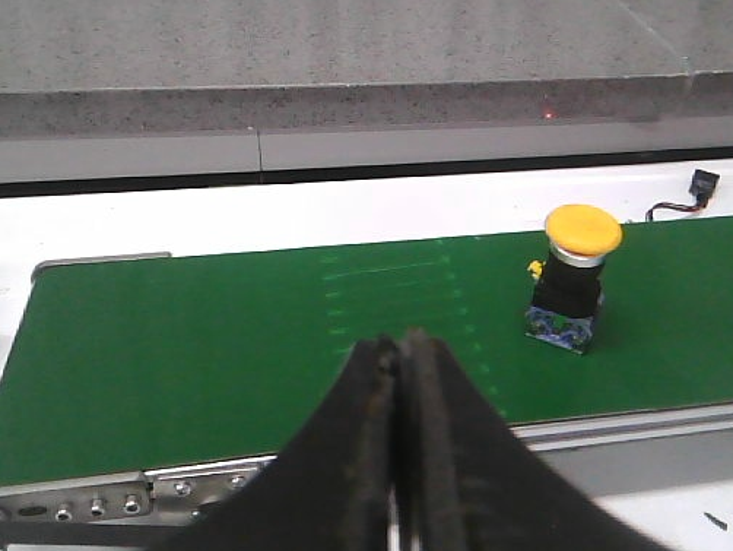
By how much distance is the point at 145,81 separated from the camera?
0.563 meters

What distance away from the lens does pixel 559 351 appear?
0.389 metres

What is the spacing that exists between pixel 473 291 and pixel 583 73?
27.7 cm

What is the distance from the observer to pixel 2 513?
32.2 centimetres

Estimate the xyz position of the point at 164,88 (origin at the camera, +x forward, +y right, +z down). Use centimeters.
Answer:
(55.6, -15.7, -14.5)

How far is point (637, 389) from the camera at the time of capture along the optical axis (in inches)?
14.60

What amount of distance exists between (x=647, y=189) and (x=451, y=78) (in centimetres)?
20.6

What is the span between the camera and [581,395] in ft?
1.206

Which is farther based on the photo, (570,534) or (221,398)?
(221,398)

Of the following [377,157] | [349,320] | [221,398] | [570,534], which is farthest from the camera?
[377,157]

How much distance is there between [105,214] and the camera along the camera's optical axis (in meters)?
0.588

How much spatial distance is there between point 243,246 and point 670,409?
1.087ft

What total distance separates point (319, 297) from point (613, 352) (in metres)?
0.168

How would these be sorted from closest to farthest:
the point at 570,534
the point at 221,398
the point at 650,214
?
the point at 570,534 → the point at 221,398 → the point at 650,214

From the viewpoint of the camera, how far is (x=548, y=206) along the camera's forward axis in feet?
1.997

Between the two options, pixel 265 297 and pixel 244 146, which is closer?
pixel 265 297

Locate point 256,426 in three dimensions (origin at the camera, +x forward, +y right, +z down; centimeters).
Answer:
(35.4, -5.3, 7.2)

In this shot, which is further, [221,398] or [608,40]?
[608,40]

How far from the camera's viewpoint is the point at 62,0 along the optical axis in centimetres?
68.2

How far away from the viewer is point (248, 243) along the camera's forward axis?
565mm

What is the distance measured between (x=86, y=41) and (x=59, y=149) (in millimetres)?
102

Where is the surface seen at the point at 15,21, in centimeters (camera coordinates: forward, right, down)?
(64.3, -31.3, -22.7)

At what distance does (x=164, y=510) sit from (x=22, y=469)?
64 mm
